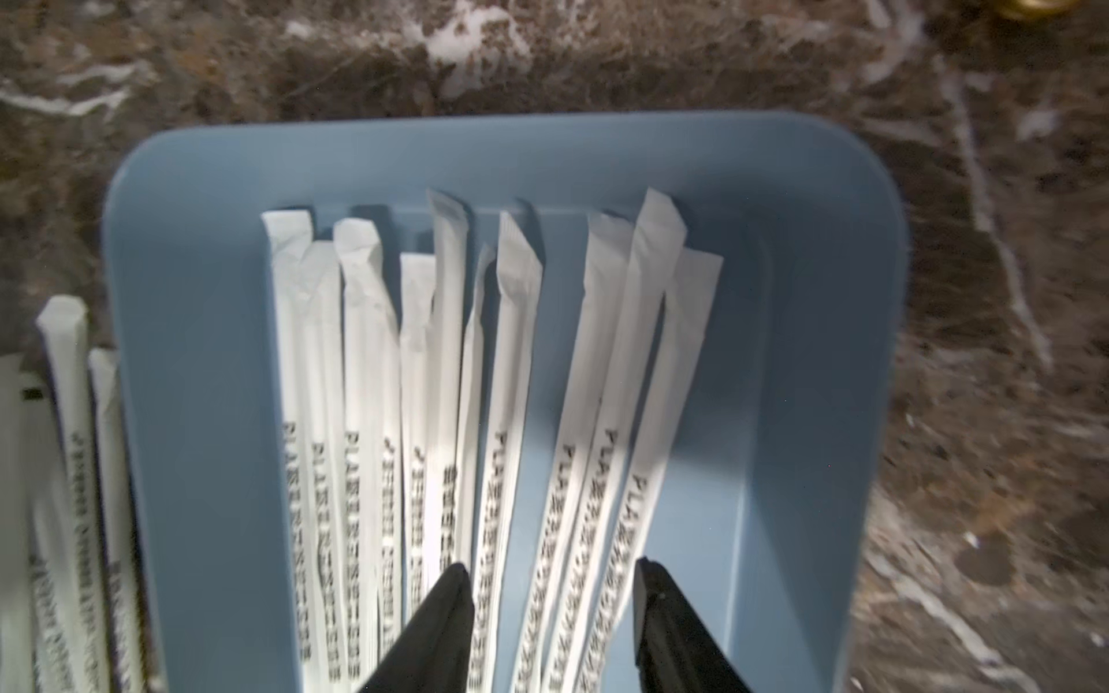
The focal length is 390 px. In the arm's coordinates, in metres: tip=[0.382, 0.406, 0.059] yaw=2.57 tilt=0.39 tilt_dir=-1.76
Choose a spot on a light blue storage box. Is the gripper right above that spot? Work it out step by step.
Light blue storage box: pixel (202, 424)
Going straight down, the gripper lands at: (566, 513)
Error right in the picture ≈ -0.108 m
Error up in the picture ≈ 0.028 m
Picture right, in the arm's axes = (cos(yaw), sin(yaw)) = (cos(2.57), sin(2.57)) = (-0.841, 0.541)
Picture up, in the arm's axes = (-sin(yaw), cos(yaw)) = (-0.541, -0.841)
Move = error right * picture right + error up * picture up = -0.108 * (-0.841, 0.541) + 0.028 * (-0.541, -0.841) = (0.076, -0.082) m
New position = tip + move = (0.382, 0.406) + (0.076, -0.082) = (0.458, 0.324) m
Distance to move = sqrt(0.076^2 + (-0.082)^2) = 0.112 m
Lined up (within 0.02 m)? 0.112 >= 0.02, so no
